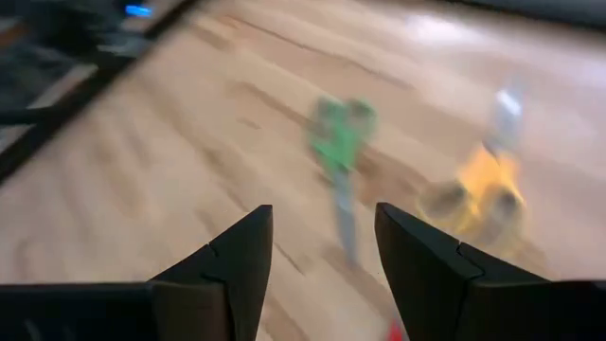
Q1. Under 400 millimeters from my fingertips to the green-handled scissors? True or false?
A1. True.

